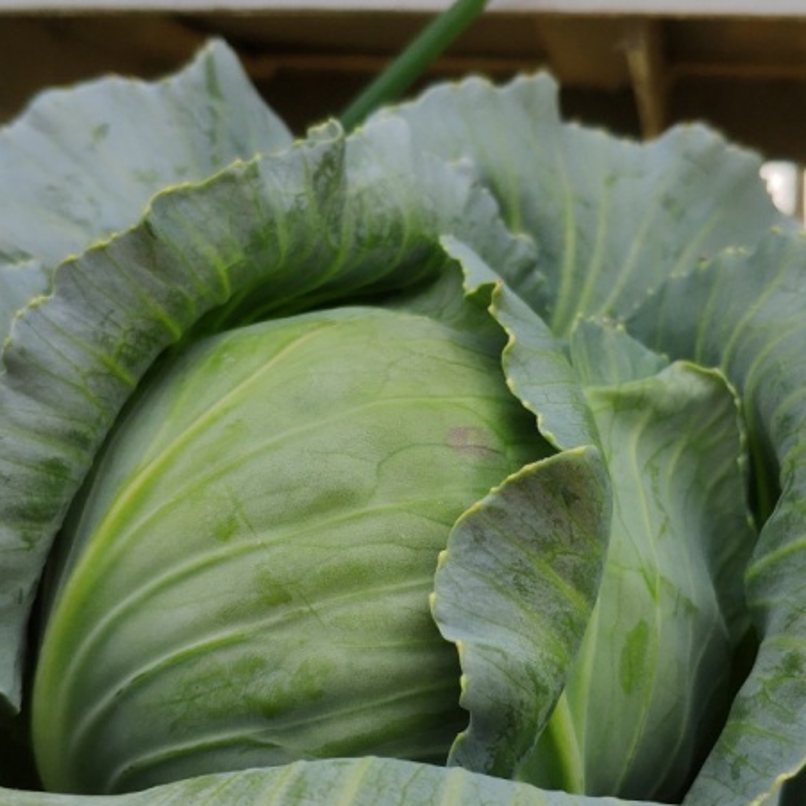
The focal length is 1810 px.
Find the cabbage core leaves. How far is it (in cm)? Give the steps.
Pixel: (272, 551)
Edges: (68, 790), (472, 322)
Size in pixels = √((472 - 68)² + (790 - 322)²) = 618 px
Actual size ≈ 15.4 cm
Distance = focal length × actual size / size in pixels = 1810 × 15.4 / 618 = 45.1 cm
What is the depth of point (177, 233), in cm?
45.4
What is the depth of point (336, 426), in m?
0.46
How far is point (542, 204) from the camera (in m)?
0.56
